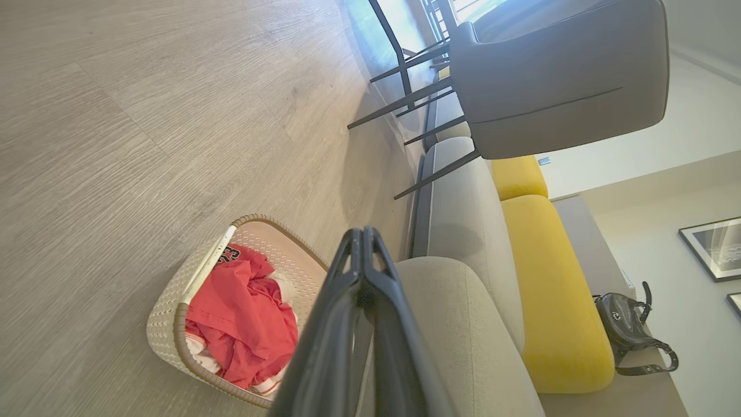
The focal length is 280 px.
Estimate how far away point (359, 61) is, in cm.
135.7
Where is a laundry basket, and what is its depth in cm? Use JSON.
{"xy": [256, 232], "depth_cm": 47.1}
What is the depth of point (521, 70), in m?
0.827
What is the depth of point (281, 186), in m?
0.703
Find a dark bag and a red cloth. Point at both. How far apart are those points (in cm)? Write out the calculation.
Dark bag: at (623, 320), depth ≈ 158.3 cm
Red cloth: at (240, 317), depth ≈ 42.9 cm
Gap across the image ≈ 177.6 cm
Depth gap = 158.3 - 42.9 = 115.4 cm
Straight-line distance = √(gap across the image² + depth gap²) = √(177.6² + 115.4²) = 211.8 cm
